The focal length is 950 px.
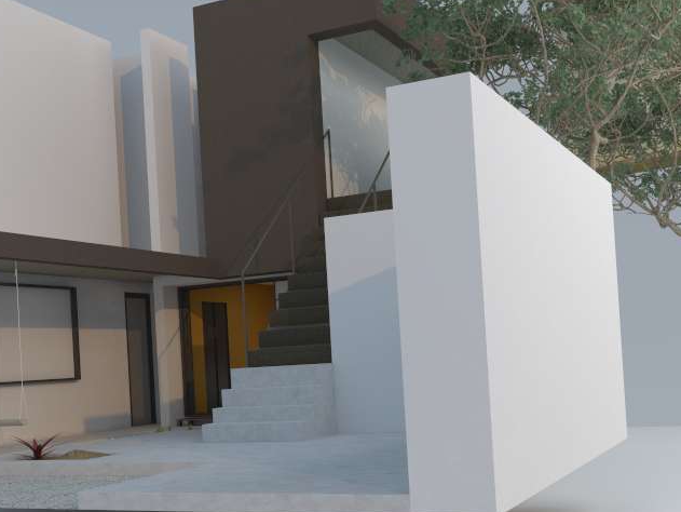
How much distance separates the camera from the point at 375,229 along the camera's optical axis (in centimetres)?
975

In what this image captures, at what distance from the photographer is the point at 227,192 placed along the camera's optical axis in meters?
13.1

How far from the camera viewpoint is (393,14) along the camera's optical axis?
38.4 ft

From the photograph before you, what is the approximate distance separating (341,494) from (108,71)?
1073 cm

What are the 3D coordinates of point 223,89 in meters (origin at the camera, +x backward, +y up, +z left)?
(-13.23, 2.26, 1.58)

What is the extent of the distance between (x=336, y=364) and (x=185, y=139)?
618cm

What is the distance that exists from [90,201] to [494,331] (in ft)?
32.3

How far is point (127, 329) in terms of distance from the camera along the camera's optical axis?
47.2 ft

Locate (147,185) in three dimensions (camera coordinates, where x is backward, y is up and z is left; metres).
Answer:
(-15.08, 1.09, 3.02)

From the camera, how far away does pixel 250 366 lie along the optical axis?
34.4 ft

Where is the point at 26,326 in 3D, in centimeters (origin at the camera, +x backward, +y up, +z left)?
(-1241, -92, 409)

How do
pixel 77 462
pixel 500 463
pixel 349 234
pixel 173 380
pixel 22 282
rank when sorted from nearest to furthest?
1. pixel 500 463
2. pixel 77 462
3. pixel 349 234
4. pixel 22 282
5. pixel 173 380

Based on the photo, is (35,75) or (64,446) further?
(35,75)

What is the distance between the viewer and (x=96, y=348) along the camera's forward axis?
1361 cm

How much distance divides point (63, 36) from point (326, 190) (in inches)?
175

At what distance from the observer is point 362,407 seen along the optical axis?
9.66 meters

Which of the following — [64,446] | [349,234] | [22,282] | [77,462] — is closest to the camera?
[77,462]

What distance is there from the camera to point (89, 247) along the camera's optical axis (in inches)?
424

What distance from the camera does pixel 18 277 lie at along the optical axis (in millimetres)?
12424

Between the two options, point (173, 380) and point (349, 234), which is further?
point (173, 380)

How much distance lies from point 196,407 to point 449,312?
9764mm

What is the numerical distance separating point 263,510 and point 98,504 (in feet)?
4.04
